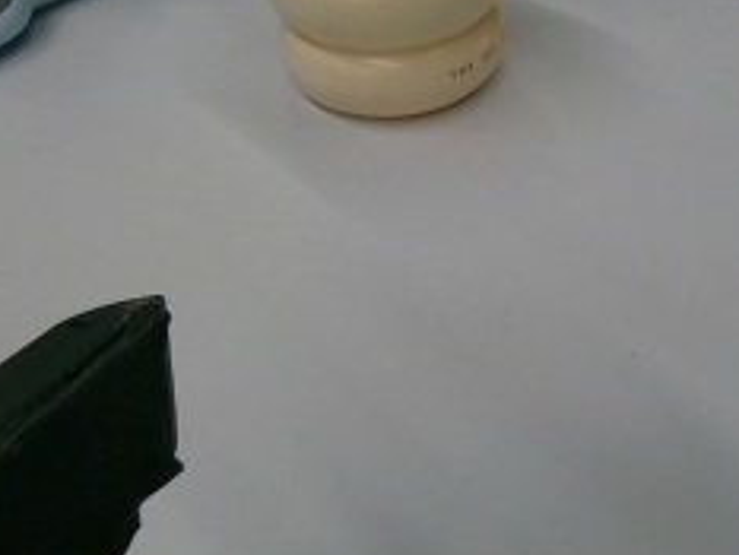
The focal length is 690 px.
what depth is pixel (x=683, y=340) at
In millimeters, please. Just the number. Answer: 208
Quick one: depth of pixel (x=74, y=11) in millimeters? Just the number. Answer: 409
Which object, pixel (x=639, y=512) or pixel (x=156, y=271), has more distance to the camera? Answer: pixel (x=156, y=271)
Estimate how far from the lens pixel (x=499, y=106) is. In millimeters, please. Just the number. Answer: 304
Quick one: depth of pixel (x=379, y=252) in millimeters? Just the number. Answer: 251
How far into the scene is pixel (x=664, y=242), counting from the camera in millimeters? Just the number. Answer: 236
